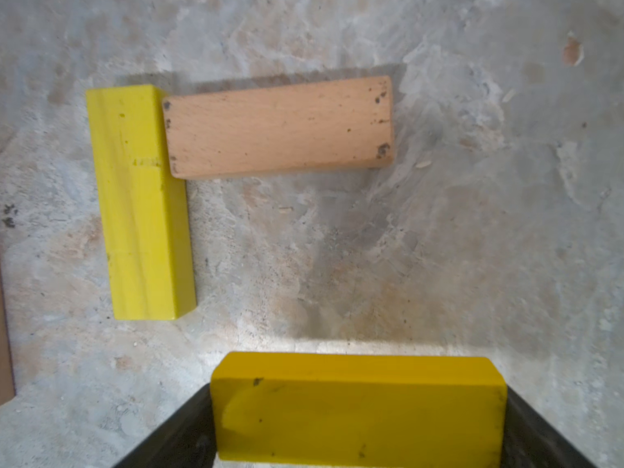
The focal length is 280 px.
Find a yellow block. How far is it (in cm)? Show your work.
Pixel: (449, 400)
Opposite edges: (213, 407), (504, 413)
Size in pixels = √((504 - 213)² + (413 - 407)²) = 291 px
Actual size ≈ 7.6 cm
Depth = focal length × actual size / size in pixels = 280 × 7.6 / 291 = 7.3 cm
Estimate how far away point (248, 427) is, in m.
0.07
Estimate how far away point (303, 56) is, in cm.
11.8
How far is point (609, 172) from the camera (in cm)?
11.3
